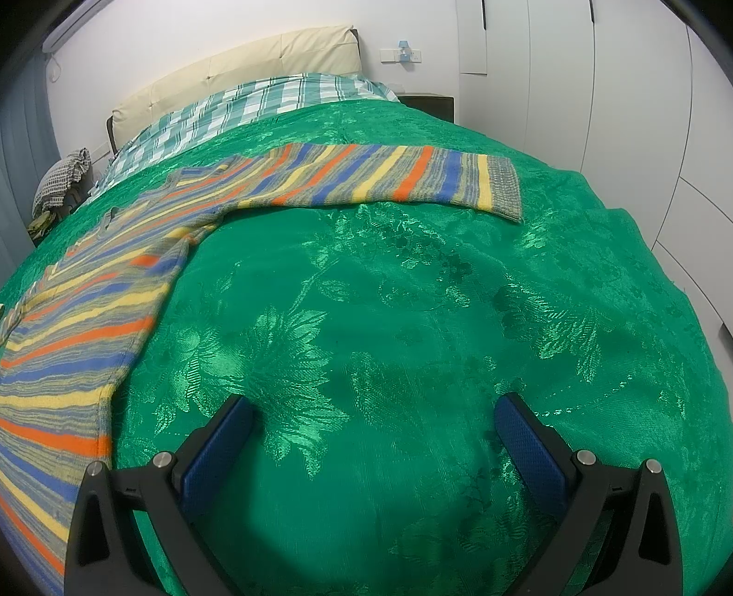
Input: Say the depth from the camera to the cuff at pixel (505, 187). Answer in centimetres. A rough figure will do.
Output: 21 cm
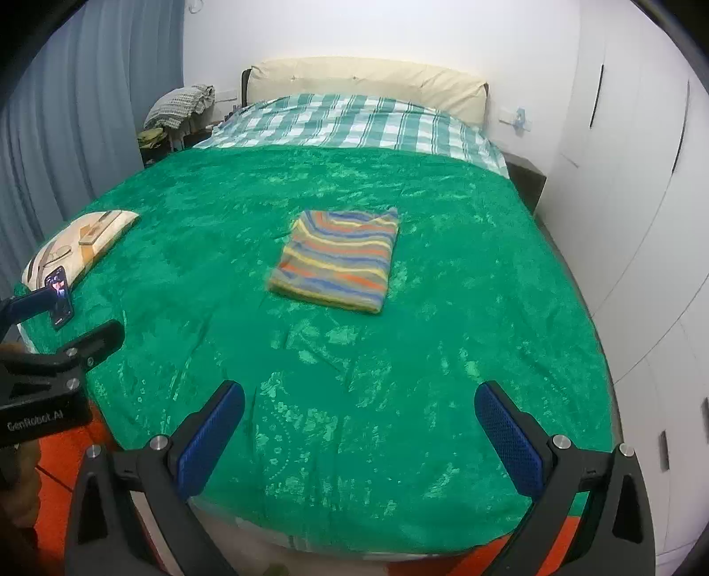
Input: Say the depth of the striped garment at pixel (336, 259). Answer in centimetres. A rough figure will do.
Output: 52 cm
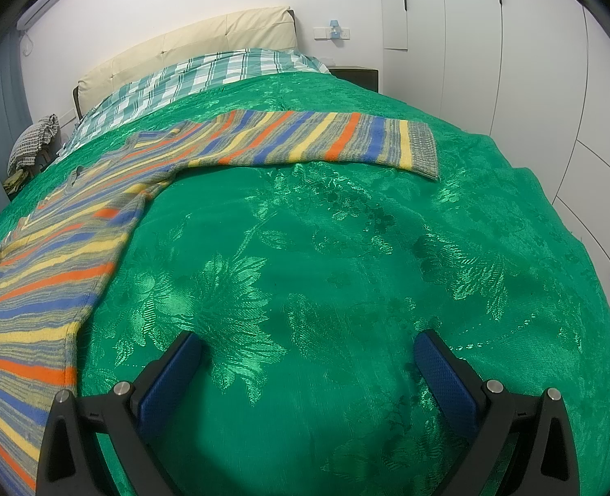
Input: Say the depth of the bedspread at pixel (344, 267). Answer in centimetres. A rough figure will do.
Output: 13 cm
